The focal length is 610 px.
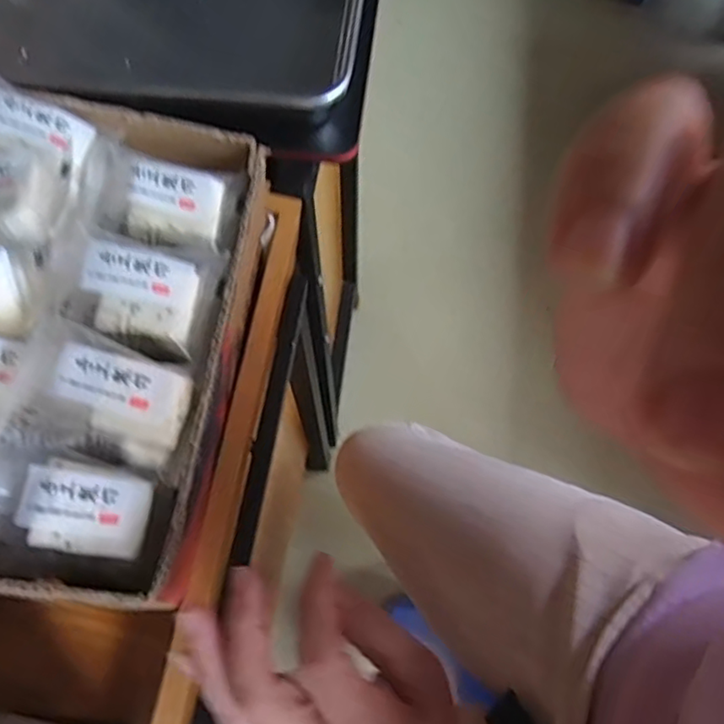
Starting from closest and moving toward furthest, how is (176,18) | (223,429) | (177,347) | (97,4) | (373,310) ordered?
1. (177,347)
2. (223,429)
3. (176,18)
4. (97,4)
5. (373,310)

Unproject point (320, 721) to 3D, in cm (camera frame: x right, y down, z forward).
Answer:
(-1.7, 15.0, 25.6)

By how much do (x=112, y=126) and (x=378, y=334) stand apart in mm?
896

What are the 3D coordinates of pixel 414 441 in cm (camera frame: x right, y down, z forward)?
(5.6, 8.5, 65.2)

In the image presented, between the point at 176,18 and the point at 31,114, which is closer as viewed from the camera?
the point at 31,114

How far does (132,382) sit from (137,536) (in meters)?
0.081

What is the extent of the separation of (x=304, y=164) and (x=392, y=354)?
2.552ft

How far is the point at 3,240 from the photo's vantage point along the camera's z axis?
33.7 centimetres

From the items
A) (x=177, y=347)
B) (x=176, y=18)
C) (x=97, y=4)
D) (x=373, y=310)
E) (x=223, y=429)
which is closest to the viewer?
(x=177, y=347)

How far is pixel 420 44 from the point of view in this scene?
186.7cm

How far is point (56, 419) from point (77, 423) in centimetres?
1.0

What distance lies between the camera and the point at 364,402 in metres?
1.260

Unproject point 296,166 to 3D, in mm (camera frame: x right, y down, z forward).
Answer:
(-56, -168, 526)

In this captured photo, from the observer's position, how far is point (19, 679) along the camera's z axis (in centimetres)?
38.2

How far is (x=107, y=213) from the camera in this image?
372 mm

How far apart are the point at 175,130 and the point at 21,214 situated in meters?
0.120

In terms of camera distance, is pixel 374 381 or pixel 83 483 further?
pixel 374 381

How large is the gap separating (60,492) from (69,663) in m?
0.153

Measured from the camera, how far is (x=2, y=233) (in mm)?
333

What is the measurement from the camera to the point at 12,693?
37.8cm

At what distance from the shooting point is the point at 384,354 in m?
1.275

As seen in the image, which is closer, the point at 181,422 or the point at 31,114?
the point at 181,422

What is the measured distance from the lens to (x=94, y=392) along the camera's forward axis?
31.8cm
